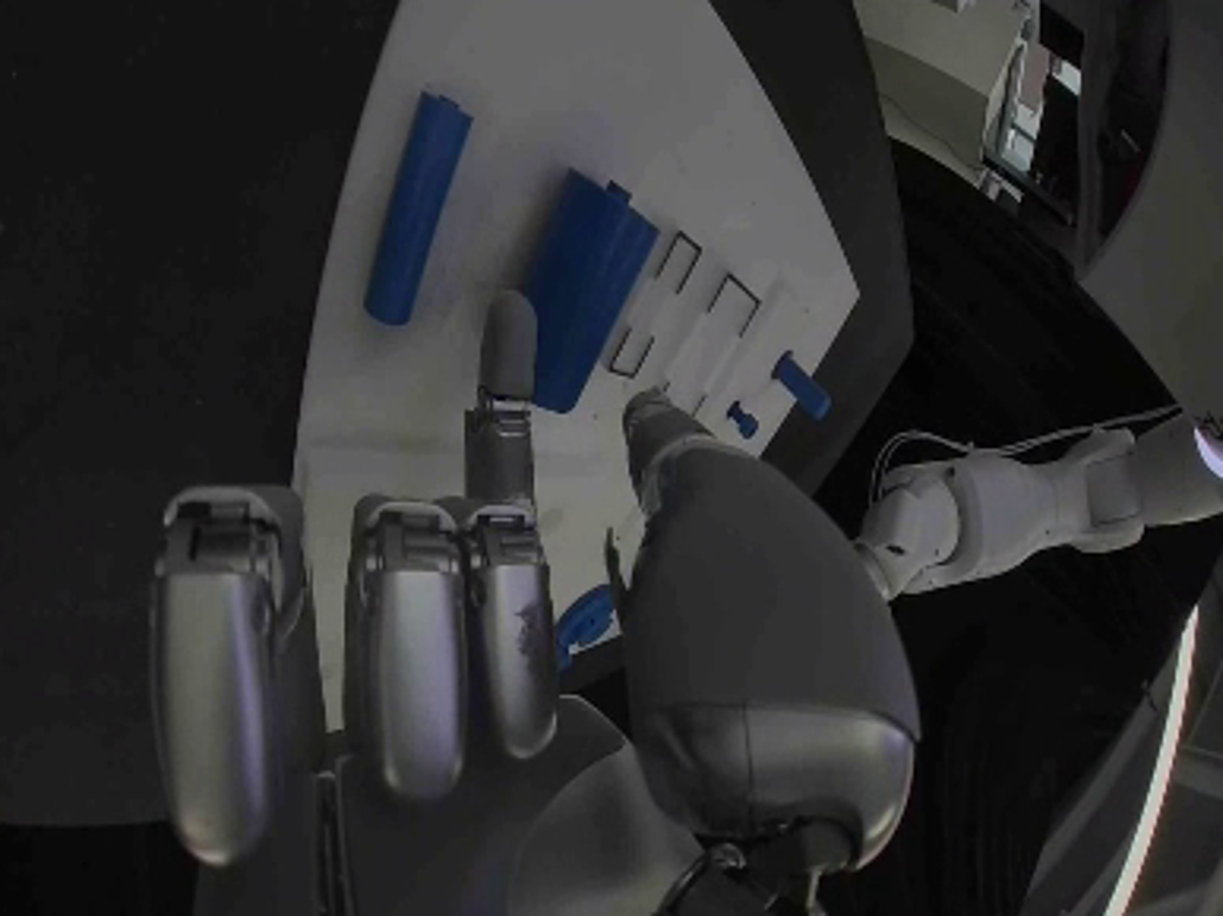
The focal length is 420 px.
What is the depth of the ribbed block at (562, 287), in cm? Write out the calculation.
Actual size ≈ 3.1 cm
Endpoints: (526, 270), (617, 315)
Size in pixels = √((617 - 526)² + (315 - 270)²) = 102 px
Depth = focal length × actual size / size in pixels = 420 × 3.1 / 102 = 12.8 cm
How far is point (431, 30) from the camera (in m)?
0.084
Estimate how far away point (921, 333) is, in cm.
101.6
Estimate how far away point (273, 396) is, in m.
0.117
